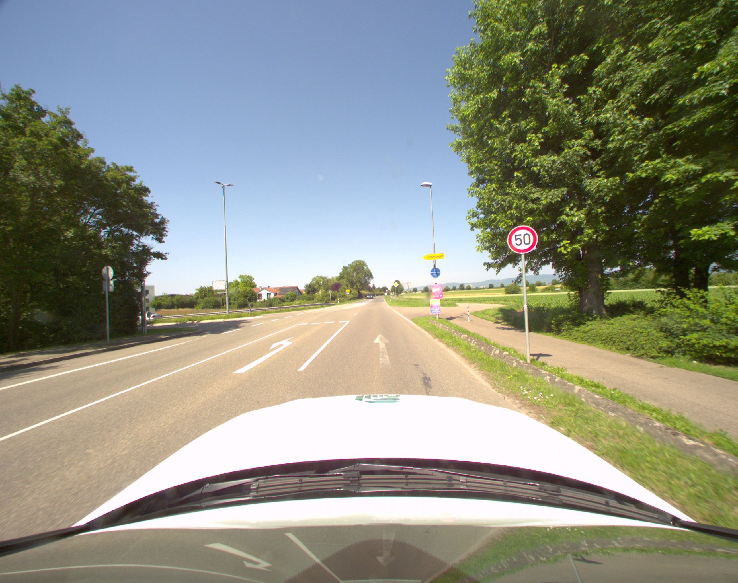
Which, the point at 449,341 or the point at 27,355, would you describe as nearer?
the point at 449,341

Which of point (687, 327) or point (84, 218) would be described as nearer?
point (687, 327)

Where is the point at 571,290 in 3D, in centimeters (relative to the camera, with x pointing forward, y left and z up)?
(1179, -843, -2)

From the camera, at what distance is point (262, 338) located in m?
11.0

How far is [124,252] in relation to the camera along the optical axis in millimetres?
13731

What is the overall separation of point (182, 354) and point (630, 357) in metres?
12.5

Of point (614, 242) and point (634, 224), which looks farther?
point (614, 242)

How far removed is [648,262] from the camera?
1207 centimetres

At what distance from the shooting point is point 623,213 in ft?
34.3

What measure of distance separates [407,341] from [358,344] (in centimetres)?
154

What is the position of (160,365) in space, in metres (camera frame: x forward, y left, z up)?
(7.10, 5.49, -1.91)

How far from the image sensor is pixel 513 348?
7737 millimetres

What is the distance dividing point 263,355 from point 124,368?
11.3 ft

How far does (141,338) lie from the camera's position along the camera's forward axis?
13208 mm

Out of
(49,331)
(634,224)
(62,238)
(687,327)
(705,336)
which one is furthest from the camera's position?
(49,331)

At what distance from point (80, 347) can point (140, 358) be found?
5485 millimetres

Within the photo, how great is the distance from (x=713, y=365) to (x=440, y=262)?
11164 mm

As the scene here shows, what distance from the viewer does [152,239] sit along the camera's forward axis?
19.7m

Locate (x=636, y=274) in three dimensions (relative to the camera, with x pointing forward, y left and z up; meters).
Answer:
(12.88, -12.25, 0.71)

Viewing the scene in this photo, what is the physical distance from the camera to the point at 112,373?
6.38m

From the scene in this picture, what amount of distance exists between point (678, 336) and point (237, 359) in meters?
11.0

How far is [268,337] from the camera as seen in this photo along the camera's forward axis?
10.9 m

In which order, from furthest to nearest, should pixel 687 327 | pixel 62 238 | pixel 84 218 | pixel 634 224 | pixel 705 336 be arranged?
pixel 84 218 > pixel 62 238 > pixel 634 224 > pixel 687 327 > pixel 705 336
